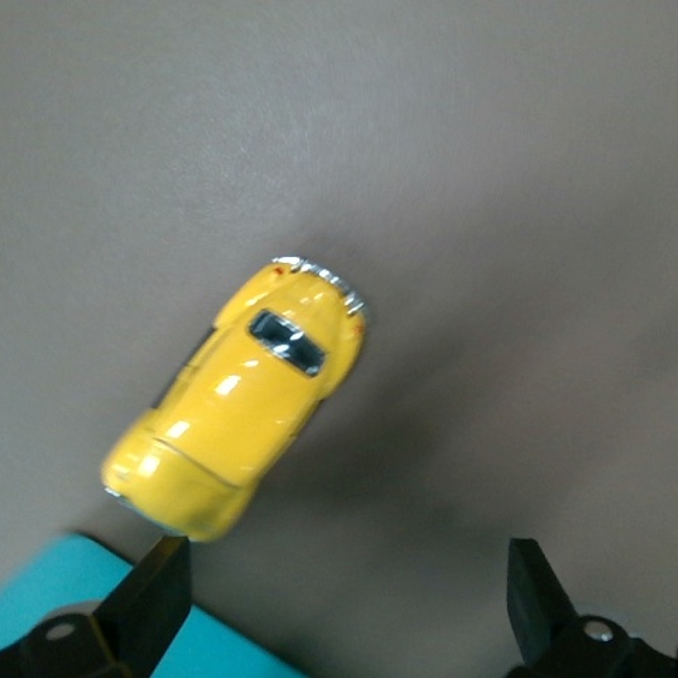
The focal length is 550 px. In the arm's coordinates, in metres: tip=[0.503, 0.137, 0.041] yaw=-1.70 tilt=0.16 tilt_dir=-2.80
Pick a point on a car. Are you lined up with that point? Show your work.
Car: at (233, 417)
Where the gripper would land: (350, 483)
Error right in the image ≈ -0.033 m
Error up in the image ≈ 0.041 m
Image right, in the arm's axes = (cos(yaw), sin(yaw)) = (cos(-1.70), sin(-1.70)) = (-0.129, -0.992)
Image up, in the arm's axes = (-sin(yaw), cos(yaw)) = (0.992, -0.129)
Move = error right × image right + error up × image up = -0.033 × (-0.129, -0.992) + 0.041 × (0.992, -0.129) = (0.045, 0.027) m
Goal = tip + move = (0.503, 0.137) + (0.045, 0.027) = (0.548, 0.164) m
Length of the move = √(0.045² + 0.027²) = 0.052 m
Lined up (within 0.02 m)? 0.052 ≥ 0.02, so no
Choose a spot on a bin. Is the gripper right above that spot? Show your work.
Bin: at (28, 606)
Where the gripper would land: (350, 483)
Error right in the image ≈ -0.092 m
Error up in the image ≈ -0.008 m
Image right, in the arm's axes = (cos(yaw), sin(yaw)) = (cos(-1.70), sin(-1.70)) = (-0.129, -0.992)
Image up, in the arm's axes = (-sin(yaw), cos(yaw)) = (0.992, -0.129)
Move = error right × image right + error up × image up = -0.092 × (-0.129, -0.992) + (-0.008) × (0.992, -0.129) = (0.004, 0.092) m
Goal = tip + move = (0.503, 0.137) + (0.004, 0.092) = (0.507, 0.229) m
Length of the move = √(0.004² + 0.092²) = 0.092 m
Lined up (within 0.02 m)? 0.092 ≥ 0.02, so no
